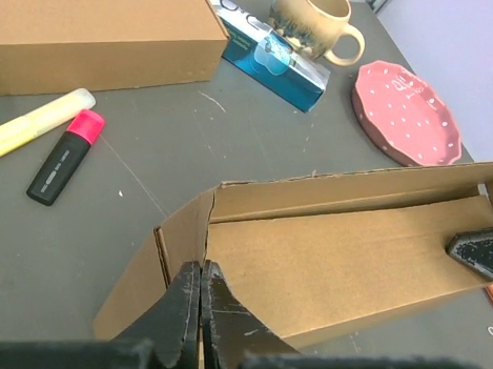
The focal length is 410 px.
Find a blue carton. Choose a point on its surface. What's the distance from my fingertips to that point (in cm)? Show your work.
Where the fingertips would meet: pixel (201, 272), depth ≈ 14.9 cm
Blue carton: pixel (254, 49), depth ≈ 52.0 cm
Ahead = object depth - fingertip depth = 52.0 - 14.9 = 37.1 cm
Right of the fingertips ≈ 7.1 cm
Down from the fingertips ≈ -23.5 cm
Distance = sqrt(ahead^2 + right^2 + down^2) = sqrt(37.1^2 + 7.1^2 + (-23.5)^2) = 44.5 cm
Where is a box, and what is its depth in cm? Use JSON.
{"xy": [54, 28], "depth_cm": 36.9}
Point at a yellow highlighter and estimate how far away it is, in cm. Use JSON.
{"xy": [7, 137], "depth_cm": 35.6}
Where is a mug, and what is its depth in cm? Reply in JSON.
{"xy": [309, 11], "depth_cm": 50.8}
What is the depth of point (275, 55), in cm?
51.8
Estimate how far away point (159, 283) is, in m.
0.18
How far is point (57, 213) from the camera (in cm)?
36.0
